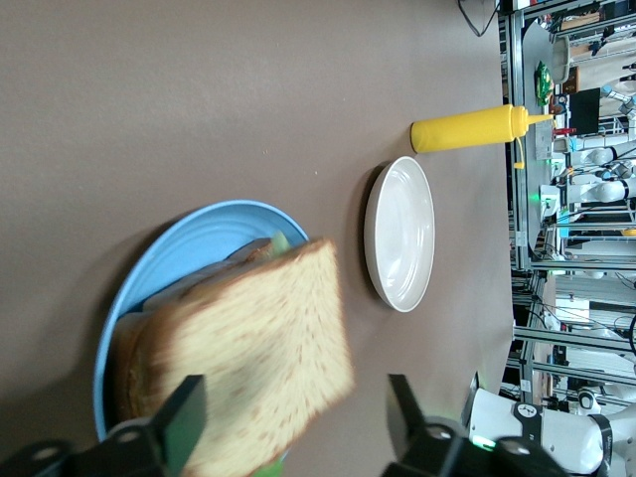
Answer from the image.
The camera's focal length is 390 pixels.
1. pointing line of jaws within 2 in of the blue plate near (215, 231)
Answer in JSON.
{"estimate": false}
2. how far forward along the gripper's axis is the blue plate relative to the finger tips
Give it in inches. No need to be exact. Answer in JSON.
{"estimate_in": 4}
